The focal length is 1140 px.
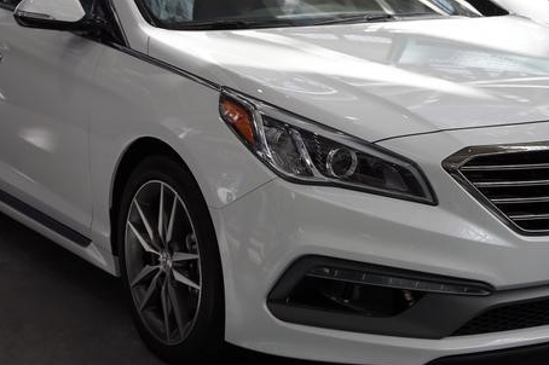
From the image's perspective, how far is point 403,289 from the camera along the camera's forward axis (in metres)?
2.94

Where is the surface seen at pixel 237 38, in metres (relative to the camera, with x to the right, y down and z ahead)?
(-0.12, -0.46, 3.59)

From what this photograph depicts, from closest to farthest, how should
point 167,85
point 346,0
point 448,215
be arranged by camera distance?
1. point 448,215
2. point 167,85
3. point 346,0

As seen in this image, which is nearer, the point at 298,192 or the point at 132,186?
the point at 298,192

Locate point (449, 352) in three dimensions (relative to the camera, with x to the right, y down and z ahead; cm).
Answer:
(45, 43, 294)

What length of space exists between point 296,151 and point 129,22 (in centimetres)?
94

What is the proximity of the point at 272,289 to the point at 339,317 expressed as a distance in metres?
0.19

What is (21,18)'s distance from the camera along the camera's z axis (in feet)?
12.4

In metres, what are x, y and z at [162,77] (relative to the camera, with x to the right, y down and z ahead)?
(-0.34, -0.31, 3.42)

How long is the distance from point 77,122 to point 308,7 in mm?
901

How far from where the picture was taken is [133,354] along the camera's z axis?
3.65 meters

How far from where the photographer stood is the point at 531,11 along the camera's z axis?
28.9 ft

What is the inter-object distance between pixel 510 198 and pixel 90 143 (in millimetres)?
1444

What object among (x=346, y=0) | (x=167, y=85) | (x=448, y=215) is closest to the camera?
(x=448, y=215)

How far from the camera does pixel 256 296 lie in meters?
3.04

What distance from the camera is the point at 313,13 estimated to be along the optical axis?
12.9 ft

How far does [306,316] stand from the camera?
302cm

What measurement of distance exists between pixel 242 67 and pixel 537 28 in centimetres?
137

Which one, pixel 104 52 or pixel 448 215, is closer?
pixel 448 215

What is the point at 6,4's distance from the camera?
4417 mm

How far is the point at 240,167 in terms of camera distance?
3.04 meters

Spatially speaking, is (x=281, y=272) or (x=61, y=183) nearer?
(x=281, y=272)

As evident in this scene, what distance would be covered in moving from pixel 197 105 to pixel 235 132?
0.20 m
